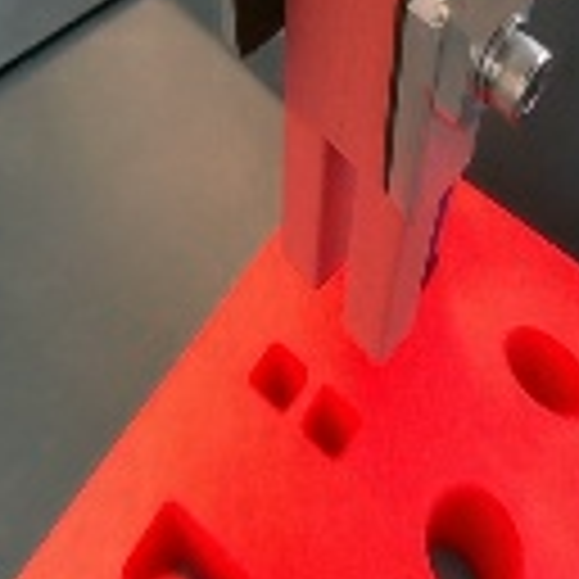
What's the z-distance of the spot at pixel (531, 459) from the camera? A rough figure will do. Write numbers in words.
eleven inches
please estimate depth for the spot at pixel (61, 106)
A rough figure will do. Write numbers in words.
sixteen inches
Of the spot at pixel (359, 567) and the spot at pixel (133, 201), which one is farther from the camera?
the spot at pixel (133, 201)
Let me know whether the spot at pixel (29, 350) is farther from the camera than 7 inches.
yes
Is the spot at pixel (436, 33) nearer the camera than the spot at pixel (305, 183), or is it the reverse?
the spot at pixel (436, 33)
